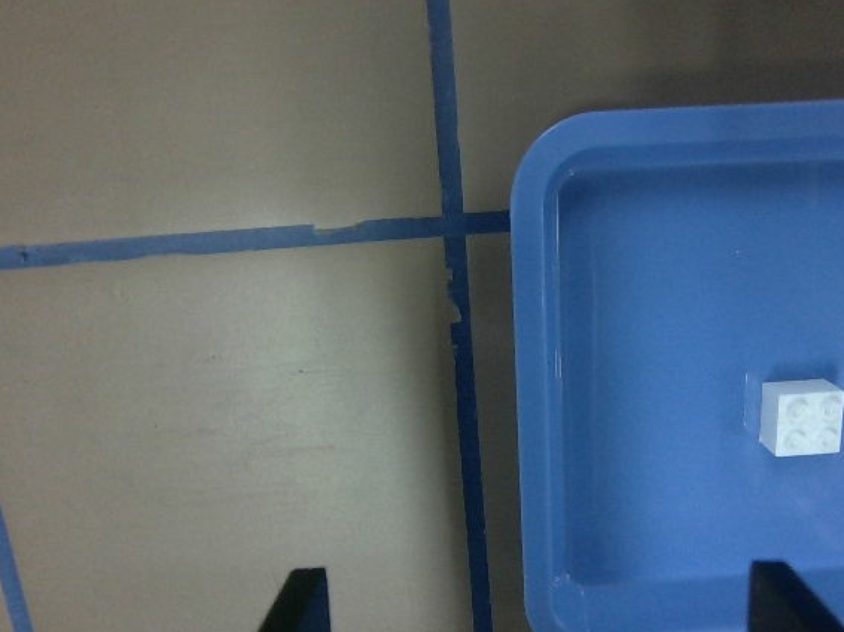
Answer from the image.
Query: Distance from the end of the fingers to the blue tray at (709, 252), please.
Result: around 0.216 meters
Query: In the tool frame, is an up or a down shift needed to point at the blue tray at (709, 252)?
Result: up
